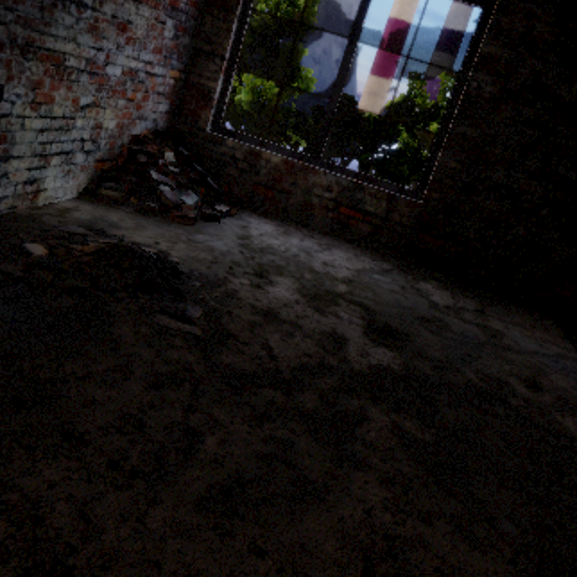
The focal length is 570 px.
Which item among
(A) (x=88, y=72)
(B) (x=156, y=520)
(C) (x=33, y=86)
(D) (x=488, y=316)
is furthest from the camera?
(D) (x=488, y=316)

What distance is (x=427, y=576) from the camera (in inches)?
80.7

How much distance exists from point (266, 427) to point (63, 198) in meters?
3.20

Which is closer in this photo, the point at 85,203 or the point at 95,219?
the point at 95,219

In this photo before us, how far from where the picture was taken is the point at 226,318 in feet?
11.8

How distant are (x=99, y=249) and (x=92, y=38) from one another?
188 centimetres

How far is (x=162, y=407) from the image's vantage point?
250 centimetres

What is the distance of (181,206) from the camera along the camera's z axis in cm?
544

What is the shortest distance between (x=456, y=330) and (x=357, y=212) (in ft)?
7.31

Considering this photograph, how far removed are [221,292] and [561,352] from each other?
3.17m

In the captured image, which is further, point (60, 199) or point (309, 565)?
point (60, 199)

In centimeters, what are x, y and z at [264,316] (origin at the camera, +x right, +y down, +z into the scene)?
(-16, 18, 381)

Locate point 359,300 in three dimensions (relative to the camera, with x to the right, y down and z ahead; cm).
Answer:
(59, 9, 475)

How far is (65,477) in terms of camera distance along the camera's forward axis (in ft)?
6.43

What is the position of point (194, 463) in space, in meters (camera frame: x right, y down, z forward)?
(-0.36, 0.67, 2.23)

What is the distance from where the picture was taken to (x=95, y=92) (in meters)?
4.73

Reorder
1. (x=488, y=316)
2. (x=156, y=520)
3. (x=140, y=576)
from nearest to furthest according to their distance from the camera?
1. (x=140, y=576)
2. (x=156, y=520)
3. (x=488, y=316)

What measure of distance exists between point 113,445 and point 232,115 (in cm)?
2138

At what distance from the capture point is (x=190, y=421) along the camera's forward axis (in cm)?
247

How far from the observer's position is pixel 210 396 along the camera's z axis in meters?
2.70

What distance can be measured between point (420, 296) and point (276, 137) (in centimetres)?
1990

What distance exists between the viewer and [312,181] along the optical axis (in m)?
6.54

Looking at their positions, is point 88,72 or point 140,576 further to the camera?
point 88,72
